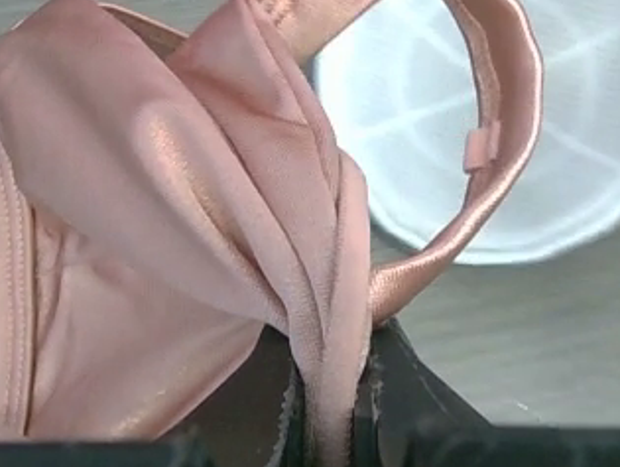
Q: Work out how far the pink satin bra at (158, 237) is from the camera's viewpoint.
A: 12.6 centimeters
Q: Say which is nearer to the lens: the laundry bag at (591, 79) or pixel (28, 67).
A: pixel (28, 67)
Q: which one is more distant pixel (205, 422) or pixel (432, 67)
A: pixel (432, 67)
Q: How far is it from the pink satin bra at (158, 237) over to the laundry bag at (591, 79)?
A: 26.3 centimeters
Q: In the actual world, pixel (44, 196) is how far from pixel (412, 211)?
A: 20.2 centimeters
